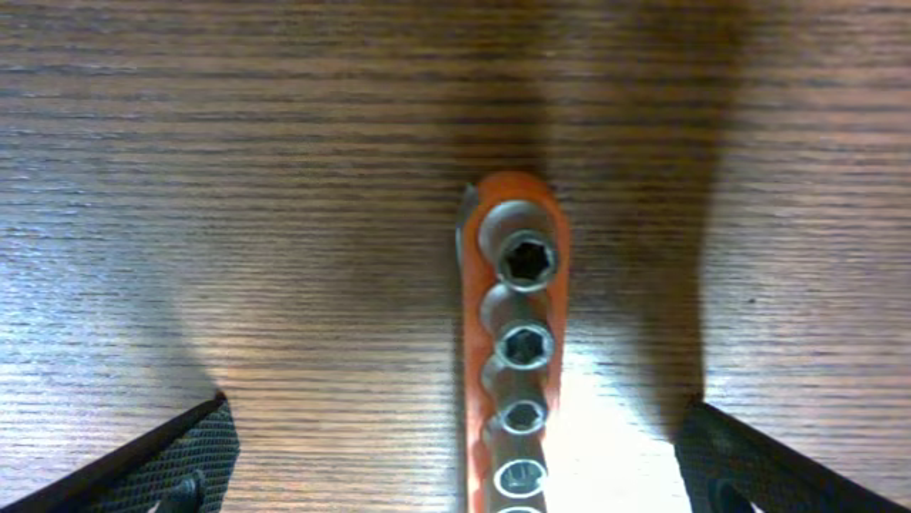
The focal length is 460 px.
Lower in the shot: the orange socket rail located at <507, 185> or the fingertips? The fingertips
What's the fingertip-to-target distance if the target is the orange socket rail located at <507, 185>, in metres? About 0.052 m
